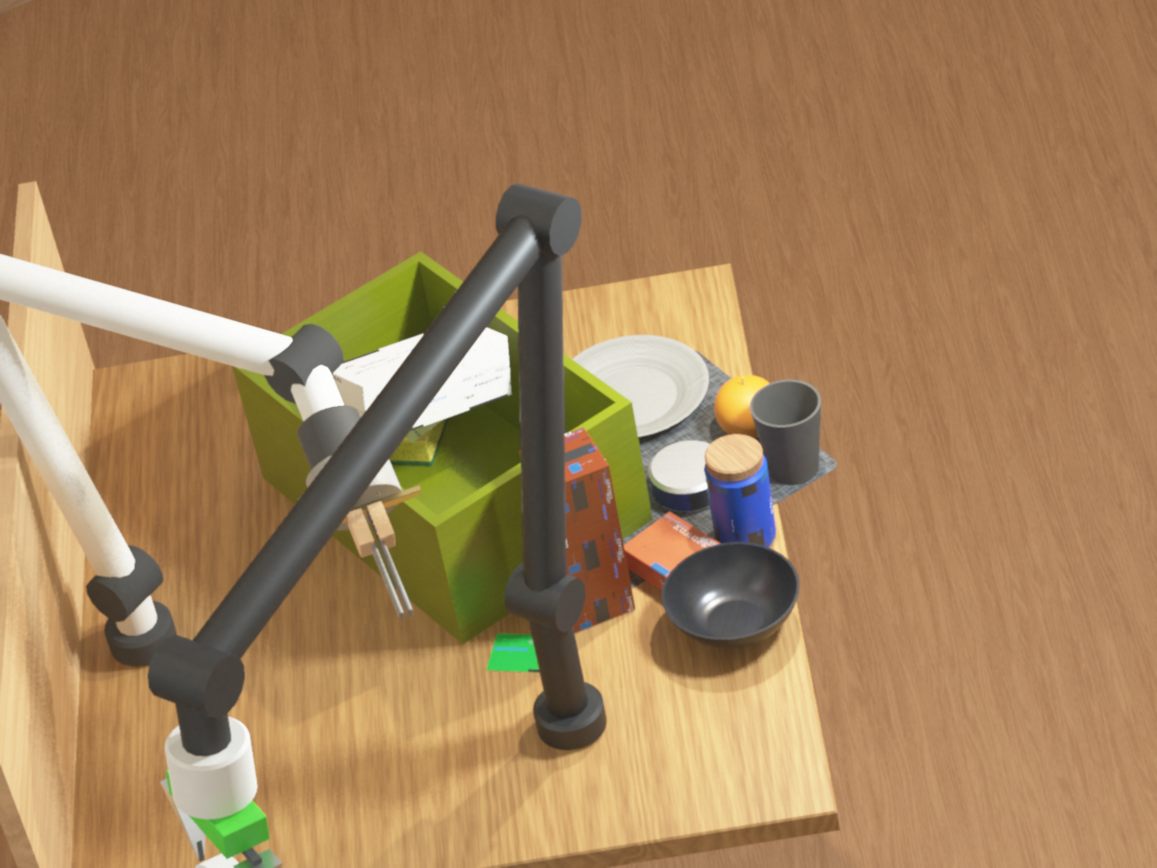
camera to the bowl at pixel (x=731, y=594) distance pls
Report lengths in meters. Return JSON. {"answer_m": 3.47}
The cup at pixel (x=789, y=429) is how far from pixel (x=454, y=434)? Report lengths in meters. Return JSON. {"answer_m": 0.42}
Looking at this photo, what's the depth of the jar at pixel (x=739, y=491)? Report lengths in meters. Return JSON. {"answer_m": 3.45}
quick check: the can at pixel (x=680, y=476) or pixel (x=961, y=617) closer to cam? Return JSON. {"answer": "can at pixel (x=680, y=476)"}
